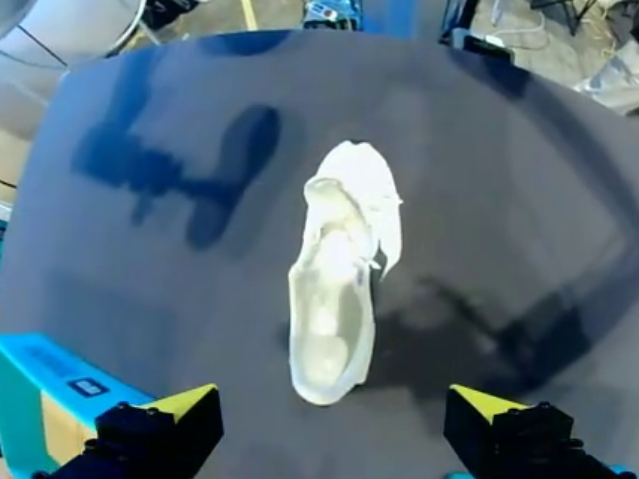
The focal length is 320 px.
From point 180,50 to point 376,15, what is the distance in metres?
0.518

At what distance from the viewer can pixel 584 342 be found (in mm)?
310

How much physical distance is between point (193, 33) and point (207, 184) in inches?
70.41

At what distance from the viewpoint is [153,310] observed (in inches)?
16.08

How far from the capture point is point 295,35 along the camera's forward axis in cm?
47.4

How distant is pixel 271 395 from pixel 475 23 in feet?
6.461

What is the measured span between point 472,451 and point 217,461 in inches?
16.46

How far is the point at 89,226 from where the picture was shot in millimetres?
461

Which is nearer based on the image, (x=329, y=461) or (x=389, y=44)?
(x=329, y=461)

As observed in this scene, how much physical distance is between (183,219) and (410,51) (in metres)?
0.439

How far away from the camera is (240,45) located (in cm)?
48.8

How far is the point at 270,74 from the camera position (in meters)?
0.461

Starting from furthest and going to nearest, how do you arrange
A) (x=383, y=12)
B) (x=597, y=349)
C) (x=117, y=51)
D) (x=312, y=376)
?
(x=117, y=51) > (x=383, y=12) > (x=597, y=349) > (x=312, y=376)

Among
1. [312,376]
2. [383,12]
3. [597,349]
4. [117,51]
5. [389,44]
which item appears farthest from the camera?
[117,51]

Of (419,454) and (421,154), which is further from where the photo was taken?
(421,154)

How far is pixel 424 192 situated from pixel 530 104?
260 millimetres

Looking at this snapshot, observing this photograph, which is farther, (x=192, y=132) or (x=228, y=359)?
(x=192, y=132)

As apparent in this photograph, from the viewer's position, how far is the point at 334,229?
11.72 inches

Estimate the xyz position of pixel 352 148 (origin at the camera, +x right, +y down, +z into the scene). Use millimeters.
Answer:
(36, -103, 349)

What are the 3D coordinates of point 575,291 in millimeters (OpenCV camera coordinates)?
(352, 62, 328)

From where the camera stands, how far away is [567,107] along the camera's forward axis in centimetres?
38.3

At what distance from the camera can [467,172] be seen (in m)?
0.383

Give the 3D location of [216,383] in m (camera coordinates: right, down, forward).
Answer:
(-0.140, 0.188, 0.374)
